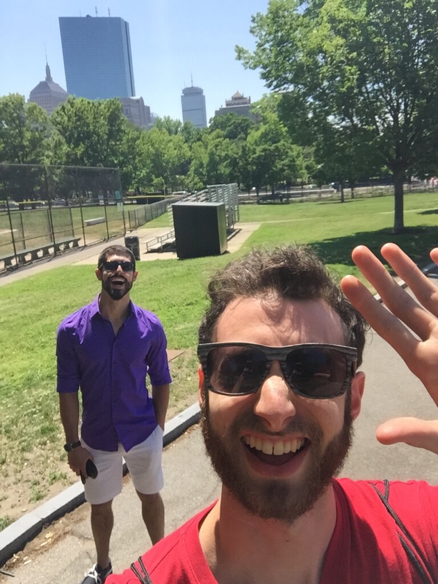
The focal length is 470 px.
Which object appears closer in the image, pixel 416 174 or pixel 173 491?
pixel 173 491

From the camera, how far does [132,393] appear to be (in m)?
3.12

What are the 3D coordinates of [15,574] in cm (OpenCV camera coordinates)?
(-140, 194, 323)

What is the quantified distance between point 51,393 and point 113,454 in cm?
319

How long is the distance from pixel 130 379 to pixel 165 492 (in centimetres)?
150

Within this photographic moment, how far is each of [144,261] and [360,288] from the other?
52.3ft

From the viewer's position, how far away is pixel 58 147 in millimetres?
51625

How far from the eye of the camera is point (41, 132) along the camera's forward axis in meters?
55.9

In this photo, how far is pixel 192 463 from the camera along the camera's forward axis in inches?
174

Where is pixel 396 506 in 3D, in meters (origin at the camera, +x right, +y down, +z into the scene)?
(0.58, 0.71, 1.56)

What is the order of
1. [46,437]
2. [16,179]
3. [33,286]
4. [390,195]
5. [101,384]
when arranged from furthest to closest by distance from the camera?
[390,195] → [16,179] → [33,286] → [46,437] → [101,384]

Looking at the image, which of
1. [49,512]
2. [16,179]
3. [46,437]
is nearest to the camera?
[49,512]

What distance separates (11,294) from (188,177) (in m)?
51.4

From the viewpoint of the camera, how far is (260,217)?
33.4 meters

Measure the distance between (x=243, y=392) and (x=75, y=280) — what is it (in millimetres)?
13183

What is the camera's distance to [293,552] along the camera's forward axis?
1.33 m

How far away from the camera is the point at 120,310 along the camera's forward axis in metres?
3.16

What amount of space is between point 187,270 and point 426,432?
497 inches

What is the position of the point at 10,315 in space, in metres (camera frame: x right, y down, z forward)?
(-4.58, 0.51, 10.35)

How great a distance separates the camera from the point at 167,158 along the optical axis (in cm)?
5906

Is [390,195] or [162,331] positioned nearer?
[162,331]

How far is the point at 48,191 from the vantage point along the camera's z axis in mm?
20016

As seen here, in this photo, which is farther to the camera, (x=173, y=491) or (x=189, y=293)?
(x=189, y=293)
